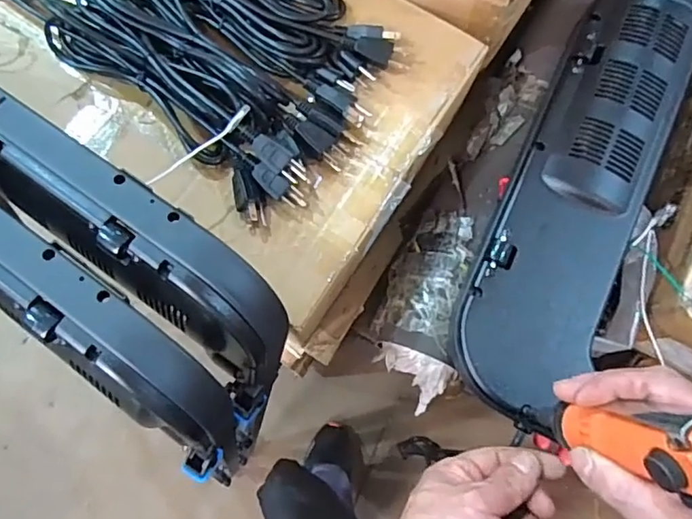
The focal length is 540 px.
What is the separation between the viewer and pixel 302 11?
0.52 meters

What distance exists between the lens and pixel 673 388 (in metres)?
0.33

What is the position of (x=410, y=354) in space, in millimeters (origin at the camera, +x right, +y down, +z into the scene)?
(62, 93, 558)

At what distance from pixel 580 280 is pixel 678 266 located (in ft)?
0.48

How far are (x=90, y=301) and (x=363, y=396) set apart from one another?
107.6 cm

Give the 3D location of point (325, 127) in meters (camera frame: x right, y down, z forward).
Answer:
(-0.019, -0.121, 0.491)

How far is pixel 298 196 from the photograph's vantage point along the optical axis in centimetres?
48.9

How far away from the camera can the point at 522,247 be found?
1.701 ft

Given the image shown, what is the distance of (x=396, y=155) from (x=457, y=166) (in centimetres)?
12.6

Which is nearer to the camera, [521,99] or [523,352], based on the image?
[523,352]

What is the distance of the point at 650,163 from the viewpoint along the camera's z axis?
54.1cm

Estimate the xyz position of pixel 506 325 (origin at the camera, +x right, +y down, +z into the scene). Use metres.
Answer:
(0.141, 0.058, 0.506)

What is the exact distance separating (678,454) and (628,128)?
0.35 metres

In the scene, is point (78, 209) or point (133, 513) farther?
point (133, 513)

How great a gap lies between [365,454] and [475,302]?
91.4 centimetres

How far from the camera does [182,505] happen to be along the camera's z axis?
4.168 feet

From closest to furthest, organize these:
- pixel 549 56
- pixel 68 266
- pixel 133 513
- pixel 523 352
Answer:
pixel 68 266, pixel 523 352, pixel 549 56, pixel 133 513

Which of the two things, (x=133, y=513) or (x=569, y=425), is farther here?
(x=133, y=513)

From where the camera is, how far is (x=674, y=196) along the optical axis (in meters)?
0.68

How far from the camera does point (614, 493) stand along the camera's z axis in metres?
0.33

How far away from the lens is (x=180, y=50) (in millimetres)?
500

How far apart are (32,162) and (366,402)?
110.8 cm

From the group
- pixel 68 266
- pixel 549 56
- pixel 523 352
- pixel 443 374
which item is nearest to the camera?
pixel 68 266
